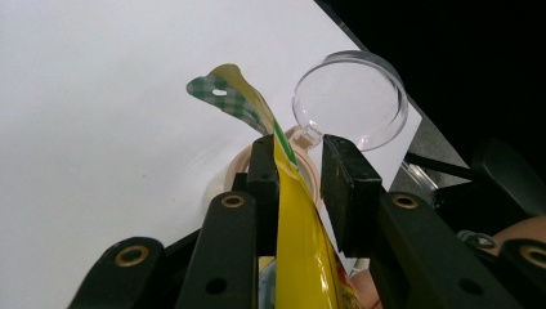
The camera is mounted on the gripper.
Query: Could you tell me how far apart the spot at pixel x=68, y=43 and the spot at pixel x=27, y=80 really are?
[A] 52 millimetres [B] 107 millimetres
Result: A
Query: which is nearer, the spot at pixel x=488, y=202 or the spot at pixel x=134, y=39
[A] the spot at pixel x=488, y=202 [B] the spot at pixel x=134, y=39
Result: B
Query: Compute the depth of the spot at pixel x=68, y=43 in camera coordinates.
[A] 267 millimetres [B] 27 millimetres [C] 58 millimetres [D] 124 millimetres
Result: A
